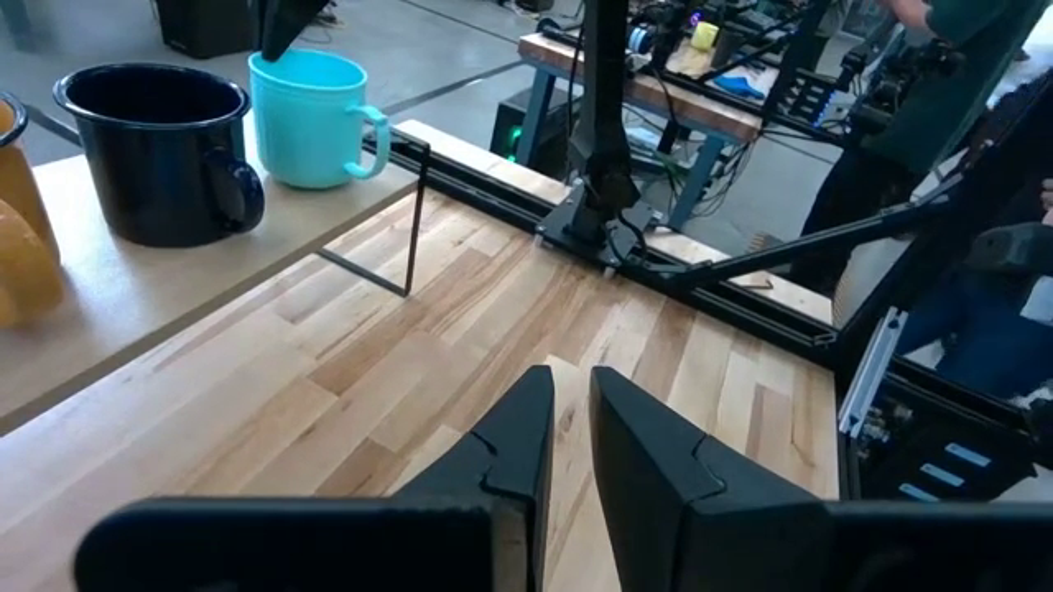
Query: If paper is unrolled rightward across the image from beyond both, which of the handle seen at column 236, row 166 or the amber mug seen at column 30, row 277 vanishes under it second?
Result: the handle
Query: Turning the image 90 degrees clockwise, in which half would the handle land, bottom or top?
Result: top
Query: Working up from the photo's lower edge, would the handle be met sooner than the amber mug seen at column 30, row 277?
Result: no
Query: Which side of the photo, bottom or top, should a crop start from so that the handle disappears before the amber mug seen at column 30, row 277?
Result: top
Query: Making a two-panel strip of the amber mug seen at column 30, row 277 and the teal mug seen at column 313, row 112 arranged as they are in the photo, which panel goes on the left, the teal mug seen at column 313, row 112 or the amber mug seen at column 30, row 277?
Result: the amber mug
